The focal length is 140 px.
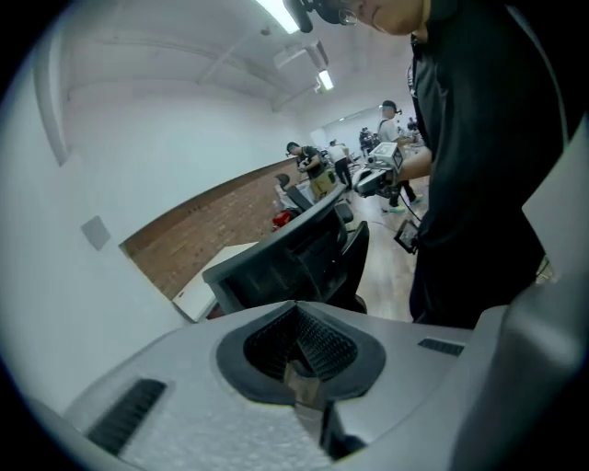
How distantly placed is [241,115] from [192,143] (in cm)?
127.0

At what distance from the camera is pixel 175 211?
108.3 centimetres

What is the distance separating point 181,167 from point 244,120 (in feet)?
5.138

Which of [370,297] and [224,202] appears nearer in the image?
[370,297]

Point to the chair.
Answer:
[294,253]

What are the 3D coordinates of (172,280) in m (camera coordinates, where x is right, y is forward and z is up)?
(-1.100, 0.970, -0.406)

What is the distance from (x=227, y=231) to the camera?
1596 millimetres

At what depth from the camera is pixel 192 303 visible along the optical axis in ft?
2.577

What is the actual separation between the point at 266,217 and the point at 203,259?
1216 mm

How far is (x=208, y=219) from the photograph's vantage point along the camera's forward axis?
4.567 feet

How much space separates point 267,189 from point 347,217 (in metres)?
1.533

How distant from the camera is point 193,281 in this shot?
3.468 feet

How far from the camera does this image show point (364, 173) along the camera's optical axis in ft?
1.233

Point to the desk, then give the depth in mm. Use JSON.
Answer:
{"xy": [195, 296], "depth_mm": 838}

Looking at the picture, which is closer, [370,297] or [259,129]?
[370,297]

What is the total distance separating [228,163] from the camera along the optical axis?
1.614 metres

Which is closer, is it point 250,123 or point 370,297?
point 370,297

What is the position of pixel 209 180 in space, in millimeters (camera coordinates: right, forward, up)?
(-968, 1358, 612)

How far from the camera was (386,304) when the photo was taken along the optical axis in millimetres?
942
